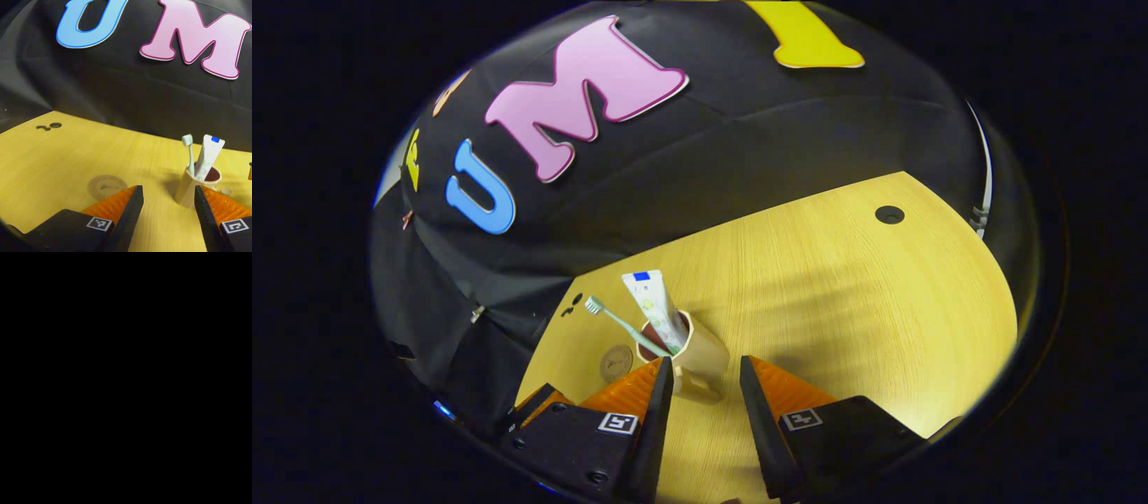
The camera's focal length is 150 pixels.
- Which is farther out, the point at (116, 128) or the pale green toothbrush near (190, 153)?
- The point at (116, 128)
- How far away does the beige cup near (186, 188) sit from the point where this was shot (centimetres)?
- 23.7 centimetres
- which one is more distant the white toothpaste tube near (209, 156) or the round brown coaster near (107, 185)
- The round brown coaster
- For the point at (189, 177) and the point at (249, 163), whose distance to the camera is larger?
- The point at (249, 163)
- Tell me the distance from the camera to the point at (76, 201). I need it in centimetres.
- 24.8 centimetres
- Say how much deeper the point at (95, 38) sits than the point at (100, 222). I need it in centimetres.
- 34.9 centimetres
